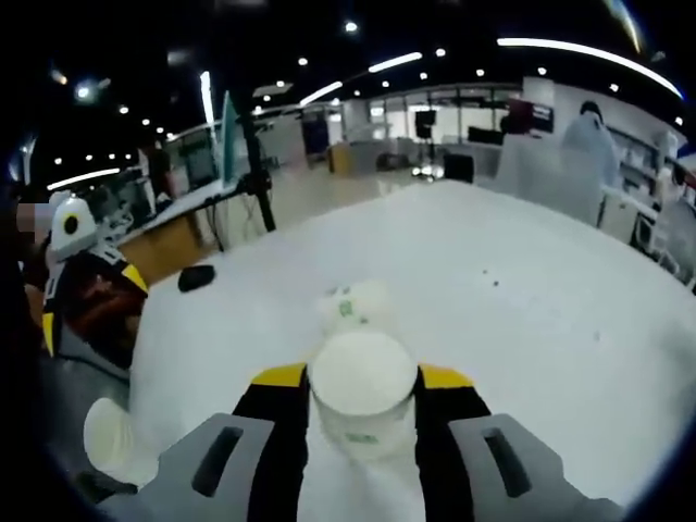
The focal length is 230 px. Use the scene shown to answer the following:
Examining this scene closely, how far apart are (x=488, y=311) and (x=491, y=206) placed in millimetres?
506

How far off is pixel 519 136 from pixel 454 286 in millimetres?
793

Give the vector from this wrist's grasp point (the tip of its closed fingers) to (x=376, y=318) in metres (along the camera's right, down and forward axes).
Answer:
(0.006, 0.002, 0.113)

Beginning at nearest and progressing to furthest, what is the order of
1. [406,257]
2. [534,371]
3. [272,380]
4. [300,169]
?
1. [272,380]
2. [534,371]
3. [406,257]
4. [300,169]

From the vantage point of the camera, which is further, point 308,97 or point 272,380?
point 308,97

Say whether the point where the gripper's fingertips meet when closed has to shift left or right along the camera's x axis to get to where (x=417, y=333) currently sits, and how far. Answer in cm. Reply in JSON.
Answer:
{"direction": "right", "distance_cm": 5.8}

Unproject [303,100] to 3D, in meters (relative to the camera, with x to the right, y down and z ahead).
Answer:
(-1.361, -3.975, 4.447)

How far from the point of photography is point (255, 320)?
307 millimetres

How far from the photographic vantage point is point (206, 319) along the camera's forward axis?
1.015 ft

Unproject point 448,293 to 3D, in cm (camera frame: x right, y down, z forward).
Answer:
(13.0, 4.2, 32.2)

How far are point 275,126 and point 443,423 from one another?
610.4cm

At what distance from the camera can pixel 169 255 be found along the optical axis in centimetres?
131.1

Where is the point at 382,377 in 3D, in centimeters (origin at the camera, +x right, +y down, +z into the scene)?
(1.0, 5.0, 9.3)

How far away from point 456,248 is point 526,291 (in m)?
0.171

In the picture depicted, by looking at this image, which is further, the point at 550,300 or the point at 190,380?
the point at 550,300

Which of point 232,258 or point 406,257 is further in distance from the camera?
point 232,258

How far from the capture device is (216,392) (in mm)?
201

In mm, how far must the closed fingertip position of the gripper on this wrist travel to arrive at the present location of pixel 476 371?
151

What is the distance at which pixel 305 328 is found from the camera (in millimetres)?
289

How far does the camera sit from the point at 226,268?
17.61 inches

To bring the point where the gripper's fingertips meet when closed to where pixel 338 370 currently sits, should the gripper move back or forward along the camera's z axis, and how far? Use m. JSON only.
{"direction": "back", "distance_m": 0.033}

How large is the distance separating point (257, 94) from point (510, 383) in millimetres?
6036

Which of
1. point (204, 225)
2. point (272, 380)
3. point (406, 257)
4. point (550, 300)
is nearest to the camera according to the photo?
point (272, 380)

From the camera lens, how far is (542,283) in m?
0.307

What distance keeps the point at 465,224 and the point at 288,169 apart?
17.901 ft

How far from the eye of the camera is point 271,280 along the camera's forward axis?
0.394m

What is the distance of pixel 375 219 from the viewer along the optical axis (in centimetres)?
59.3
